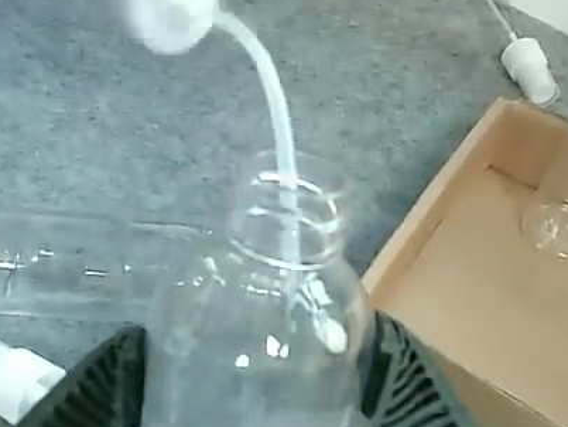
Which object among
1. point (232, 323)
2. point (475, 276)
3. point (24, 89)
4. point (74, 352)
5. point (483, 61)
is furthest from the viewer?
point (483, 61)

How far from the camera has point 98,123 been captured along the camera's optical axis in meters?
0.32

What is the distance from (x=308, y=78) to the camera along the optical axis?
37.0 cm

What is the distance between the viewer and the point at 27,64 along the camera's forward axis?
347mm

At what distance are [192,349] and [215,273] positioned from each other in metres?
0.02

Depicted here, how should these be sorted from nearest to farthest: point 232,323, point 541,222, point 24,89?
point 232,323 → point 541,222 → point 24,89

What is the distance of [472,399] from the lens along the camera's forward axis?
21.2 centimetres

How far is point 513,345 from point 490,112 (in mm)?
110

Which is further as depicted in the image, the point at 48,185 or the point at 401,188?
the point at 401,188

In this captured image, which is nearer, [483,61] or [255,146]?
[255,146]

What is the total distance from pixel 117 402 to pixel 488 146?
0.837 ft

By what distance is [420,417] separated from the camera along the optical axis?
0.10 meters

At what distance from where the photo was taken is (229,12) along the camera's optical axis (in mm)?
408

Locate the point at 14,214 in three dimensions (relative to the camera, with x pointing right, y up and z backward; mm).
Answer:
(-117, 0, -276)

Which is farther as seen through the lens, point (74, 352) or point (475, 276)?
point (475, 276)

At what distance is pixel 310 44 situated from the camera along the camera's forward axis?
395 millimetres

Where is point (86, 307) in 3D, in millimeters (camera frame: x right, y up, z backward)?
(-77, -37, -249)

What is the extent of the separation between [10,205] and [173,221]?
0.233ft

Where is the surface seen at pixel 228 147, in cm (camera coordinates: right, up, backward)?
(-2.8, 3.3, -32.1)

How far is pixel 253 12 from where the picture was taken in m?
0.41

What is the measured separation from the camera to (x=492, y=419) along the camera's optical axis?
0.21 metres

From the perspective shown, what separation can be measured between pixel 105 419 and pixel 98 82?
275 mm

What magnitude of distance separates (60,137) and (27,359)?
13.2 cm
